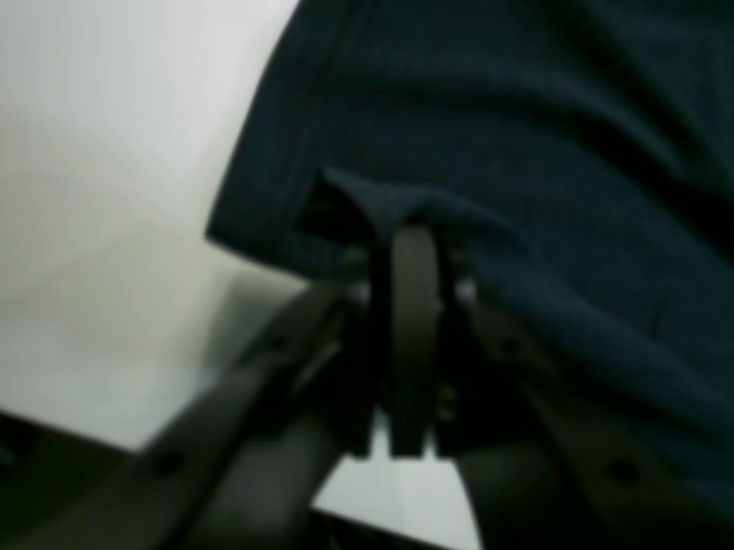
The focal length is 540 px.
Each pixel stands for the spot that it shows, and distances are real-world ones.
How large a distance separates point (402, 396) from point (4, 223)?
0.117 metres

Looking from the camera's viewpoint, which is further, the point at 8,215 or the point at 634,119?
the point at 634,119

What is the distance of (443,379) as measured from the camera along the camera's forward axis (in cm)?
10.1

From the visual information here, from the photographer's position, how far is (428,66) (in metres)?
0.181

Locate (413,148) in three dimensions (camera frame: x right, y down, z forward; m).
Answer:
(0.016, -0.042, 0.183)

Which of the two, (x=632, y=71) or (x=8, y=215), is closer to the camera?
(x=8, y=215)

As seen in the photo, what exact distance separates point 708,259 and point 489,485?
0.172 metres

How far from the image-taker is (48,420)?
0.487ft

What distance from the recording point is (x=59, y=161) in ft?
0.494

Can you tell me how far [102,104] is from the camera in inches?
6.05

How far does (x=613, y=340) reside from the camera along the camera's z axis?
182 millimetres

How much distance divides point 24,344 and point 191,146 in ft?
0.229

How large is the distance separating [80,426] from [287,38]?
0.127m

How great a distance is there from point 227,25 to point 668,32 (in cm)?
17.4

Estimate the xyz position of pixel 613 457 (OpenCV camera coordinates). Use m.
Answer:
(0.030, 0.022, 0.063)

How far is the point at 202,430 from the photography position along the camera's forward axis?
69mm

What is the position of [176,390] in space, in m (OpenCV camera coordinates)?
(-0.054, 0.033, 0.158)

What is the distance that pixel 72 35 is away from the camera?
0.497 feet

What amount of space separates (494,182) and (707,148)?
0.094 metres

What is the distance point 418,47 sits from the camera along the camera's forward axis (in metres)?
0.182
